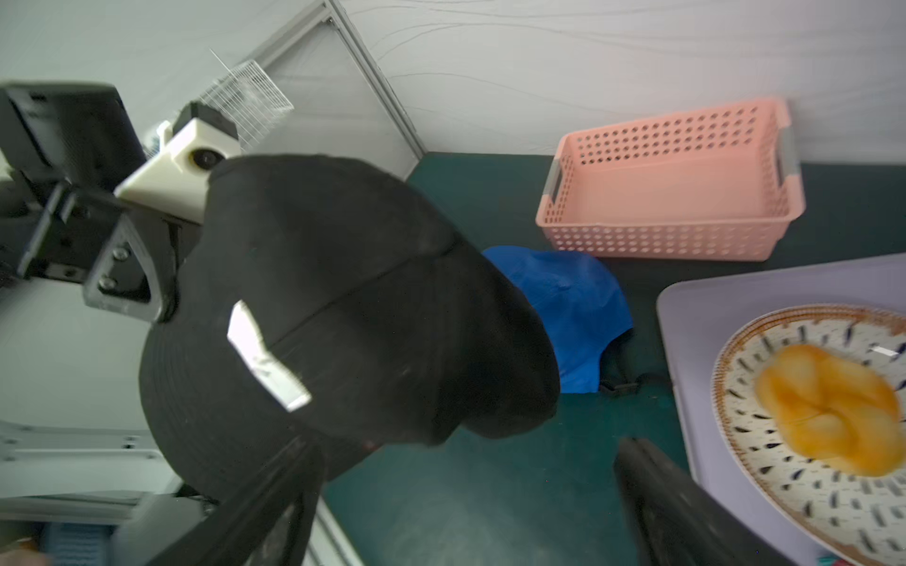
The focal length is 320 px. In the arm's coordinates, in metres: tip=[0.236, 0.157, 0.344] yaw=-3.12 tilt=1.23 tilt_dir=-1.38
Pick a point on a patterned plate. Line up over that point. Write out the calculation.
Patterned plate: pixel (808, 479)
Spot straight below the gripper: (605, 547)
Gap right in the picture ≈ 0.183 m
Gap up in the picture ≈ 0.039 m
Picture right, in the arm's axes = (cos(yaw), sin(yaw)) = (cos(-3.12), sin(-3.12)) = (-1.000, -0.022)
Picture up, in the arm's axes = (-sin(yaw), cos(yaw)) = (0.022, -1.000)
Move = gap right · picture right + gap up · picture up = 0.183 · (-1.000, -0.022) + 0.039 · (0.022, -1.000) = (-0.182, -0.043) m
New position = tip + move = (0.236, 0.157) + (-0.182, -0.043) = (0.054, 0.114) m
Distance to move = √((-0.182)² + (-0.043)²) = 0.187 m
Lined up before the move (within 0.02 m)? 0.187 ≥ 0.02, so no
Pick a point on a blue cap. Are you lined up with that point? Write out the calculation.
Blue cap: pixel (563, 303)
Spot straight below the gripper: (605, 547)
Gap right in the picture ≈ 0.021 m, ignoring height (the point only appears left of the landing spot because of the viewpoint)
Gap up in the picture ≈ 0.212 m
Picture right, in the arm's axes = (cos(yaw), sin(yaw)) = (cos(-3.12), sin(-3.12)) = (-1.000, -0.022)
Picture up, in the arm's axes = (-sin(yaw), cos(yaw)) = (0.022, -1.000)
Move = gap right · picture right + gap up · picture up = 0.021 · (-1.000, -0.022) + 0.212 · (0.022, -1.000) = (-0.016, -0.212) m
New position = tip + move = (0.236, 0.157) + (-0.016, -0.212) = (0.220, -0.055) m
Distance to move = √((-0.016)² + (-0.212)²) = 0.213 m
Lined up (within 0.02 m)? 0.213 ≥ 0.02, so no
